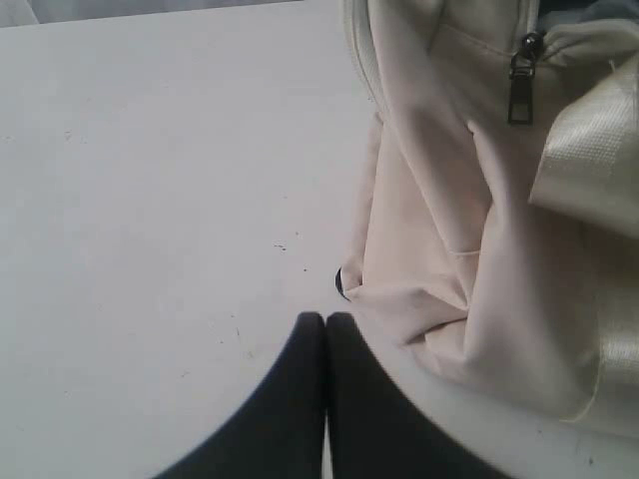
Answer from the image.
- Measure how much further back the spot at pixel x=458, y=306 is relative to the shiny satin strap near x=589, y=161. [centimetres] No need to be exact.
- 6 centimeters.
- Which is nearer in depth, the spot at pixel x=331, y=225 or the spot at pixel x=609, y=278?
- The spot at pixel x=609, y=278.
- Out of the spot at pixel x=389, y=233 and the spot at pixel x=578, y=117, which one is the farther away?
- The spot at pixel x=389, y=233.
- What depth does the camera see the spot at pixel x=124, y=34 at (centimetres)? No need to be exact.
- 63 centimeters.
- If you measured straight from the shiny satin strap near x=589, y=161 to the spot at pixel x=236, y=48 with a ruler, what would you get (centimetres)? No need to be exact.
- 49 centimeters.
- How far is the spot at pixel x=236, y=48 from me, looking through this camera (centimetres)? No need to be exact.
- 57 centimeters.
